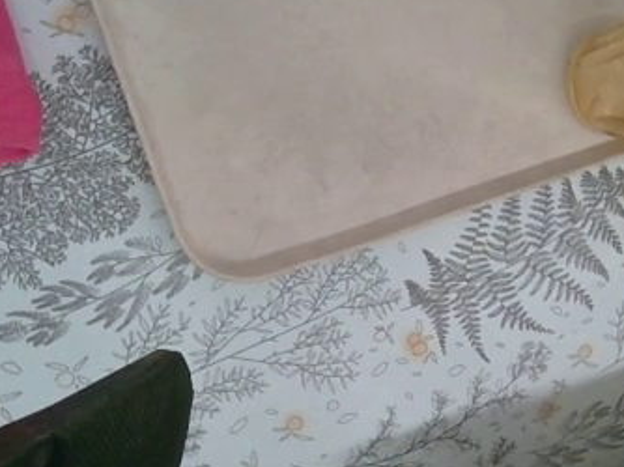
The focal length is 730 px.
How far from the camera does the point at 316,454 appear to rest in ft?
1.301

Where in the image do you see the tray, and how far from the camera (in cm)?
(339, 32), 36.8 cm

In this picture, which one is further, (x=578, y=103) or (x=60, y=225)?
(x=578, y=103)

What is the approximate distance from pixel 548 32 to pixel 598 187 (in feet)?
0.305

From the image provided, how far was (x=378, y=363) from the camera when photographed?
397 mm

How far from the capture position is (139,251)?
36.6 centimetres

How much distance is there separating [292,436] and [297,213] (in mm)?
120

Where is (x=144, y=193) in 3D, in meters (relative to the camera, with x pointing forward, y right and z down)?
(0.364, -0.079, -0.019)

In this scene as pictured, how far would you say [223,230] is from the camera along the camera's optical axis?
369 millimetres

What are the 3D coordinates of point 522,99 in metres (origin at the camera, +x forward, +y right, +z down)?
(0.391, 0.114, -0.073)

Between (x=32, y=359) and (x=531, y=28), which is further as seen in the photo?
(x=531, y=28)

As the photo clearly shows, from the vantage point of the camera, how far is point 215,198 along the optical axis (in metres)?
0.367

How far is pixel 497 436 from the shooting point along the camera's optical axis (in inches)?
16.43

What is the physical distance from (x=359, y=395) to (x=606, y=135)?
202 millimetres

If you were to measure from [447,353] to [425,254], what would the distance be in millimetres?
59

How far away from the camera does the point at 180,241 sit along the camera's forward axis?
1.165ft

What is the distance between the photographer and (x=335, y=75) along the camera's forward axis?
37.0 centimetres
